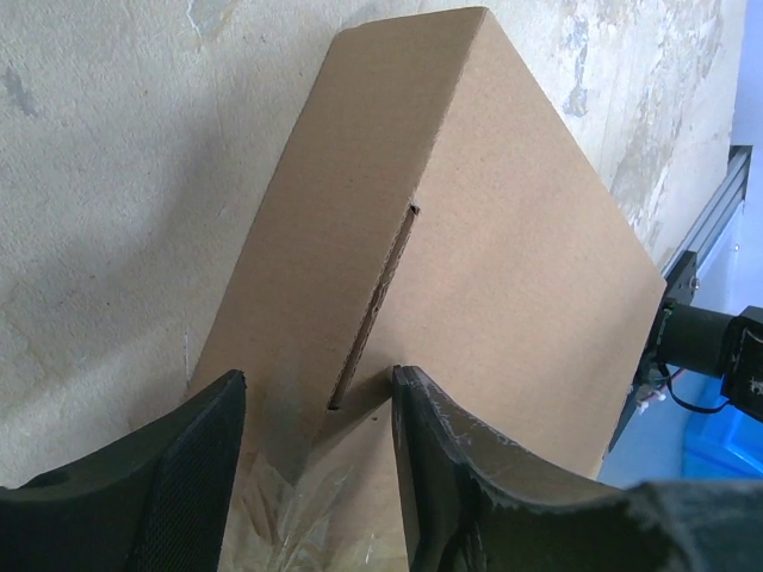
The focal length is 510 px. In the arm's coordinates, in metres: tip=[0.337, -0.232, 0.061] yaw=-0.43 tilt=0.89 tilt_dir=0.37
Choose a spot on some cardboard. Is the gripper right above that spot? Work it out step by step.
Cardboard: at (482, 238)
Going straight down, the gripper lands at: (324, 374)
Gap right in the picture: about 0.054 m
Gap up in the picture: about 0.036 m
Picture right, in the arm's axes = (cos(yaw), sin(yaw)) = (cos(-0.43), sin(-0.43)) = (0.909, -0.417)
Picture up, in the arm's axes = (-sin(yaw), cos(yaw)) = (0.417, 0.909)
Move = gap right * picture right + gap up * picture up = 0.054 * (0.909, -0.417) + 0.036 * (0.417, 0.909) = (0.064, 0.010) m
Target = tip + move = (0.337, -0.232) + (0.064, 0.010) = (0.401, -0.222) m
Distance to move = sqrt(0.064^2 + 0.010^2) = 0.065 m
Lined up (within 0.02 m)? 0.065 >= 0.02, so no
